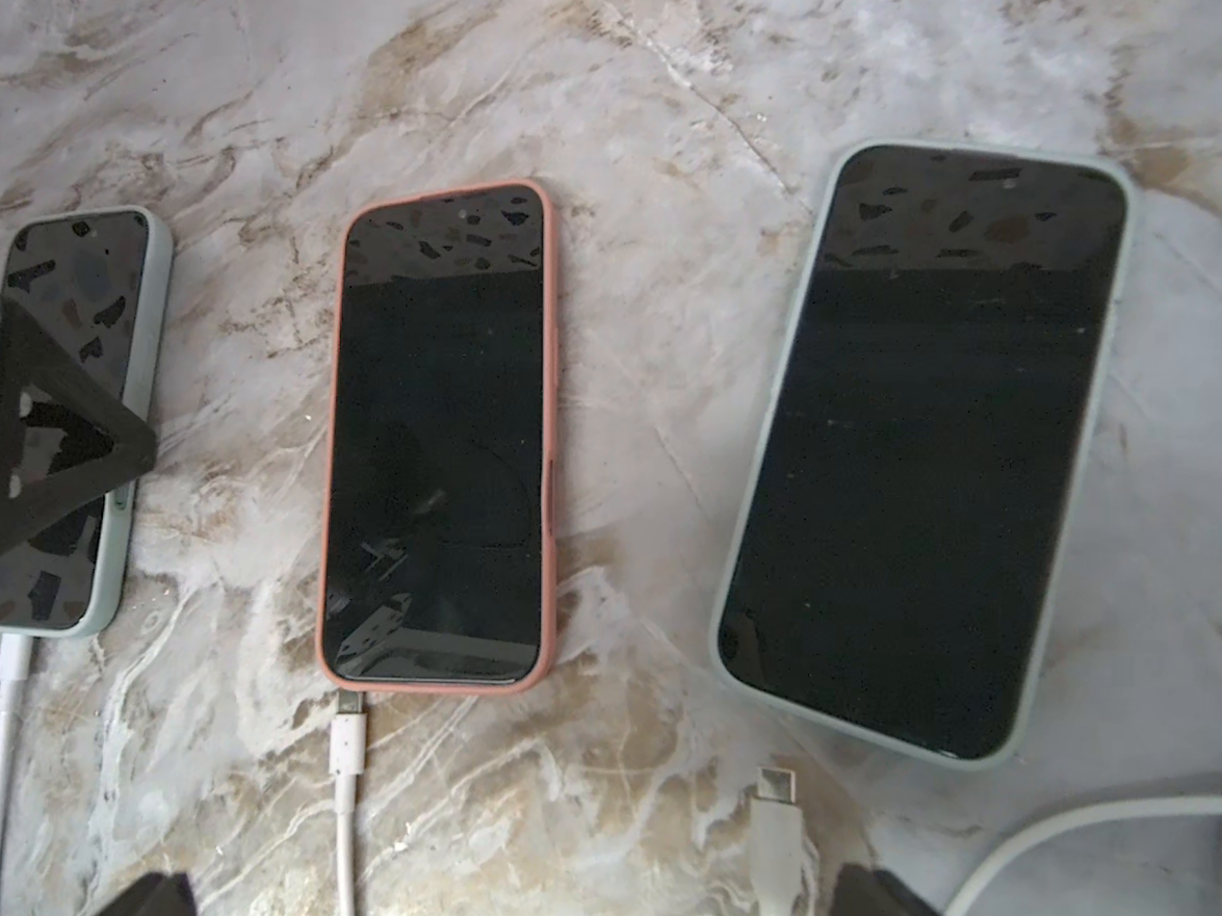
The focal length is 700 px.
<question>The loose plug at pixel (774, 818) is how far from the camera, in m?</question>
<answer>That's 0.155 m.</answer>
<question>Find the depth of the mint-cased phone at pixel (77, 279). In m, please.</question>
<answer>I'd estimate 0.260 m.</answer>
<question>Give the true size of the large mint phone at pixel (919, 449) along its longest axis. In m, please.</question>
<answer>Roughly 0.148 m at its longest.</answer>
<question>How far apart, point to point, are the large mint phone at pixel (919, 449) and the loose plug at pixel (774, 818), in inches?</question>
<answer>3.7 in</answer>
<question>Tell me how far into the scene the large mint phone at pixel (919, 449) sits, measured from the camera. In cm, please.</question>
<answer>Roughly 17.7 cm.</answer>
